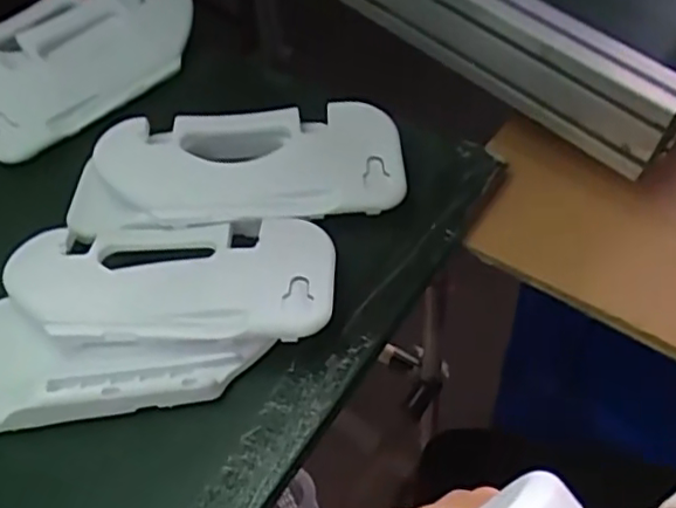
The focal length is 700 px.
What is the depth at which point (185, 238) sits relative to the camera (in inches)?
23.93

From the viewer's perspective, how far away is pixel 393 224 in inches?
24.46

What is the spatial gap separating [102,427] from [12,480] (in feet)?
0.23

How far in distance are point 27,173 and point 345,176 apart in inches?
13.39

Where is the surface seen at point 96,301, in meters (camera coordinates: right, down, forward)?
(-0.188, 0.037, 0.546)

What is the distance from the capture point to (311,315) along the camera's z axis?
51.9 cm

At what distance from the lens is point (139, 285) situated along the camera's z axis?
555mm

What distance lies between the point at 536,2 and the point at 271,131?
28.2cm

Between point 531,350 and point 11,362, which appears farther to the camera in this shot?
point 531,350

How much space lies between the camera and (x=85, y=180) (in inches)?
25.17

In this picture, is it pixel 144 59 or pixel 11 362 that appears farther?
pixel 144 59

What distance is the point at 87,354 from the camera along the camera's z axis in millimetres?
524

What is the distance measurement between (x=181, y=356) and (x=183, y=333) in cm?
1.7

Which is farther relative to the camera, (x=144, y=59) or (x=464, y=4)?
(x=144, y=59)

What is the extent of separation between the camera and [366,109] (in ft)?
2.19

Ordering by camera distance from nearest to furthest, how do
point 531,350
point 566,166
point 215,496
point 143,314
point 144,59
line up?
1. point 215,496
2. point 143,314
3. point 566,166
4. point 144,59
5. point 531,350

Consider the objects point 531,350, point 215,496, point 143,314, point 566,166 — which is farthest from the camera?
point 531,350

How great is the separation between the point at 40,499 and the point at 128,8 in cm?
55.7

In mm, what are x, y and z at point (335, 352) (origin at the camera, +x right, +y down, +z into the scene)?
(-2, 77, 543)

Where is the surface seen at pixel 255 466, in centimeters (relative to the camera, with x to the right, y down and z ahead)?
(-5.8, 15.0, 49.6)

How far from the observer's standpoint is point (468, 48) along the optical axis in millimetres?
712

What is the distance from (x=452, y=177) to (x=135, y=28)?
41.4 cm

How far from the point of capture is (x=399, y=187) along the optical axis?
626 millimetres
